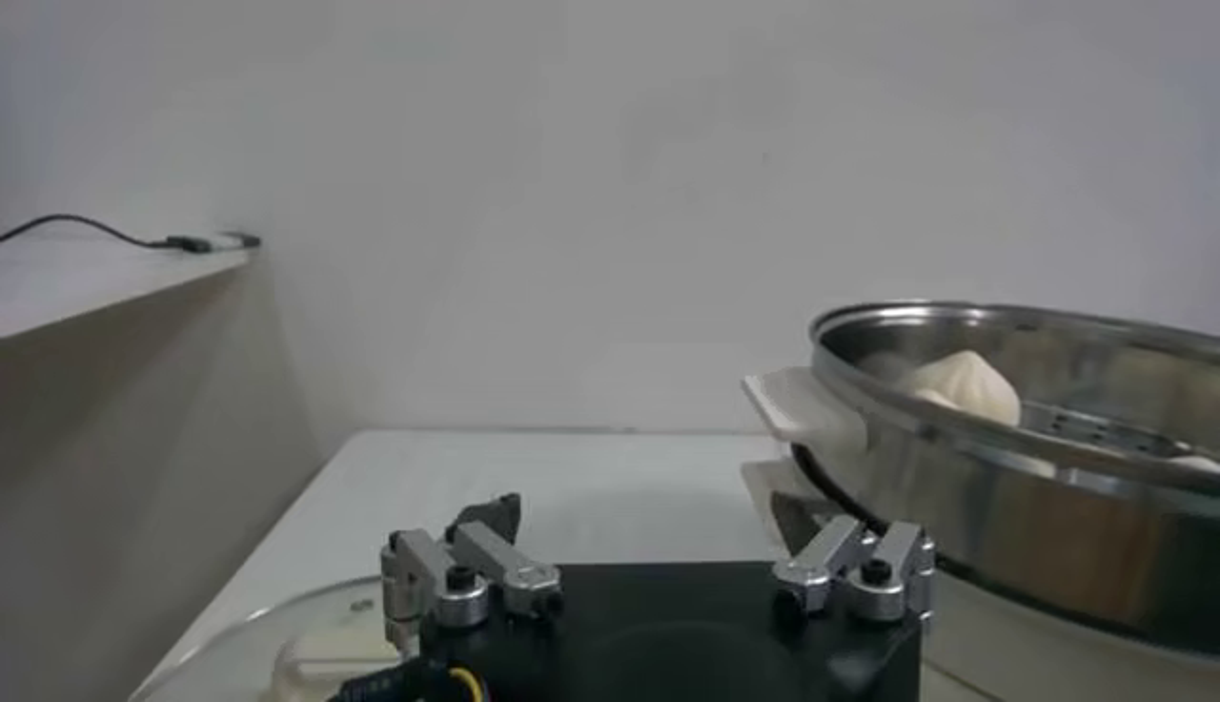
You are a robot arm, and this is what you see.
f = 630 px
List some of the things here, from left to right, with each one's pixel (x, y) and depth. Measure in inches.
black cable: [805, 460], 14.0 in
white steamed bun: [961, 380], 16.1 in
stainless steel steamer pot: [1081, 512], 9.3 in

